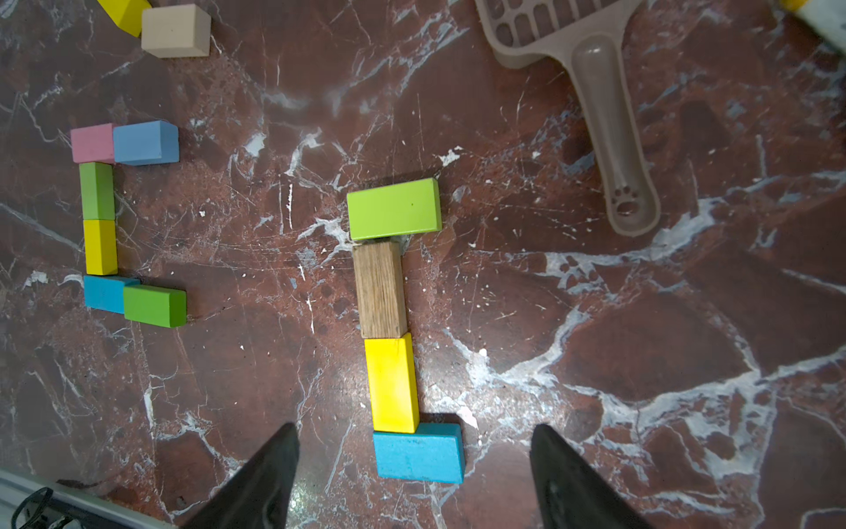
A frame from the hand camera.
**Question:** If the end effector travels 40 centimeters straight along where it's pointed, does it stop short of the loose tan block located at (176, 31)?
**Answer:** nope

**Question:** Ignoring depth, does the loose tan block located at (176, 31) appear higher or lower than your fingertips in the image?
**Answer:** In the image, the loose tan block located at (176, 31) appears higher than the fingertips.

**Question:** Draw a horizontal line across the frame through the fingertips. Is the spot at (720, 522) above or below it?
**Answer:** In the frame, the spot at (720, 522) is below the fingertips.

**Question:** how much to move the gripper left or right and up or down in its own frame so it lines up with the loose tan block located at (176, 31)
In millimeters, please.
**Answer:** Move 190 millimeters left and 138 millimeters up.

